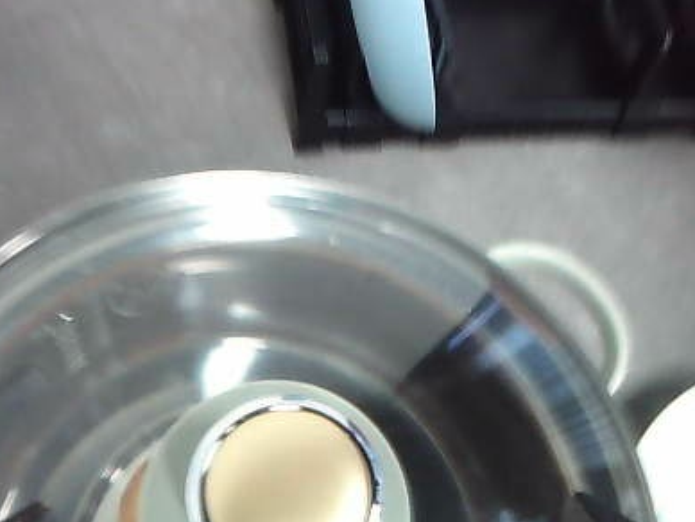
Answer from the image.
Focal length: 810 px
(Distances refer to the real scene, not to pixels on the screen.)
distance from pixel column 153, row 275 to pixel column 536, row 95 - 30 centimetres
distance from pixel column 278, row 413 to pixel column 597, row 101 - 38 centimetres
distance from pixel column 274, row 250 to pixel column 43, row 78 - 25 centimetres
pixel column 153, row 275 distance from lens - 28 centimetres
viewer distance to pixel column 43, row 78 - 47 centimetres
